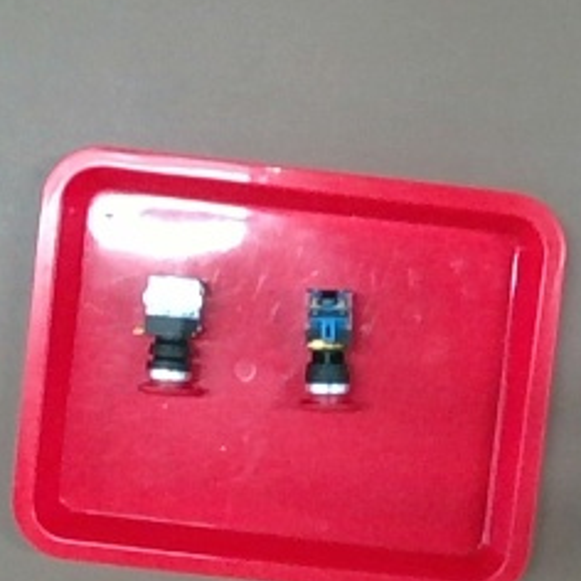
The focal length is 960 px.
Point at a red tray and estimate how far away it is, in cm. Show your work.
Location: (395, 488)
Edge pixels: (27, 346), (545, 404)
Span in pixels = √((545 - 27)² + (404 - 346)²) = 521 px
True span ≈ 33.4 cm
Distance from the camera = focal length × true span / span in pixels = 960 × 33.4 / 521 = 61.5 cm
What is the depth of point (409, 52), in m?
0.630
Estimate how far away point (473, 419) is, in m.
0.640
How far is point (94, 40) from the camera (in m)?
0.627
